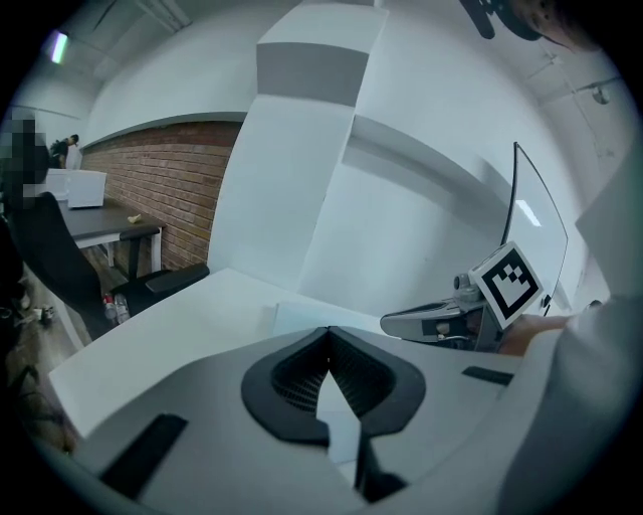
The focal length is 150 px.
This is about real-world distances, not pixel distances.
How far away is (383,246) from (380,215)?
0.491 ft

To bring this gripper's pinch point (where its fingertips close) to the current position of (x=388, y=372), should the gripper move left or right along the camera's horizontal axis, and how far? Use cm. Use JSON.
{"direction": "right", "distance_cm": 2.1}

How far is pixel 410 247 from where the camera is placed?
699 mm

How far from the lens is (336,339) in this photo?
0.094m

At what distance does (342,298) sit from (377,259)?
26.7 centimetres

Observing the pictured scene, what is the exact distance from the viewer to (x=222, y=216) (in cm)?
51.5

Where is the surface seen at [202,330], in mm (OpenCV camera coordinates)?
(-257, 160, 252)

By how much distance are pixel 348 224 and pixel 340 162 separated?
0.292 meters

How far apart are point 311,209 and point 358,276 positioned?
0.409 meters

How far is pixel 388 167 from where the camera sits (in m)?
0.624

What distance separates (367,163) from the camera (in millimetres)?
625

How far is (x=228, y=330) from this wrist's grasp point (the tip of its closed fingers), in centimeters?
30.4

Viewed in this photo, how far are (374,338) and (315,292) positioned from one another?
69.2 cm

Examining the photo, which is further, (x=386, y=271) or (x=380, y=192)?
(x=386, y=271)

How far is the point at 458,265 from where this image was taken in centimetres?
70.7

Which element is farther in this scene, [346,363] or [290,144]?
[290,144]

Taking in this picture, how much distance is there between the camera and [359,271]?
2.397 ft

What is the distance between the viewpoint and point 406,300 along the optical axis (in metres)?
0.756

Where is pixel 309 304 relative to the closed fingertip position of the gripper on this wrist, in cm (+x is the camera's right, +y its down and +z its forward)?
(-5.6, 11.7, 40.1)

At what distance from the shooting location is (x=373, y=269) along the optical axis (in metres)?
0.726

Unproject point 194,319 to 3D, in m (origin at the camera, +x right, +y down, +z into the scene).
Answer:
(-0.291, 0.144, 0.265)

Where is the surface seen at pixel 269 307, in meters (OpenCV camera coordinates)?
(-0.160, 0.154, 0.423)

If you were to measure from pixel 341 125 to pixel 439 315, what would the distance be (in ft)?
1.978

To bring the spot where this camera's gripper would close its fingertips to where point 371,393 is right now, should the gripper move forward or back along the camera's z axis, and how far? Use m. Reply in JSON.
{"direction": "back", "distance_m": 0.047}

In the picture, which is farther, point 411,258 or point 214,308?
point 411,258

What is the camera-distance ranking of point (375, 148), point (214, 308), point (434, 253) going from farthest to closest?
1. point (434, 253)
2. point (375, 148)
3. point (214, 308)

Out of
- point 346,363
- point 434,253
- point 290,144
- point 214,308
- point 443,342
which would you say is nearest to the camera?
point 346,363
